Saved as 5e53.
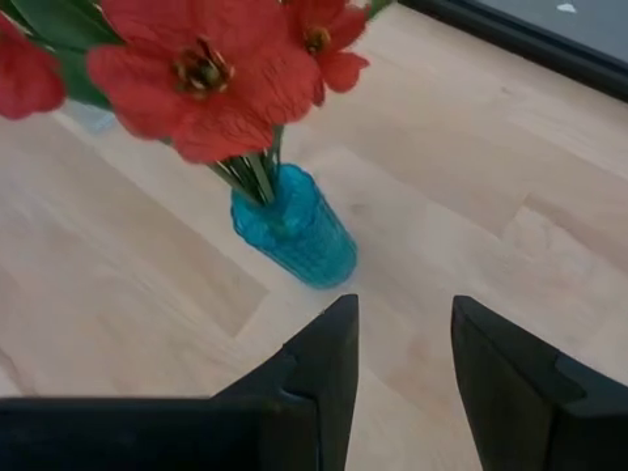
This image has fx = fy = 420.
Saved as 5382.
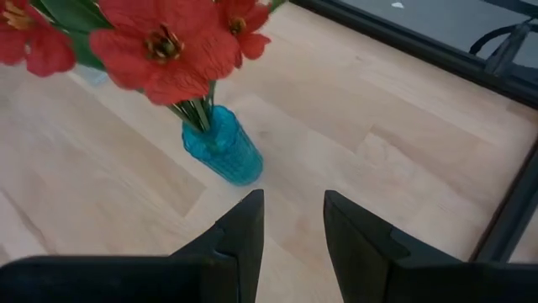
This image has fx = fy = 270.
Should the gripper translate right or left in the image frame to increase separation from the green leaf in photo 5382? Right
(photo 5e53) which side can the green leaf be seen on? Left
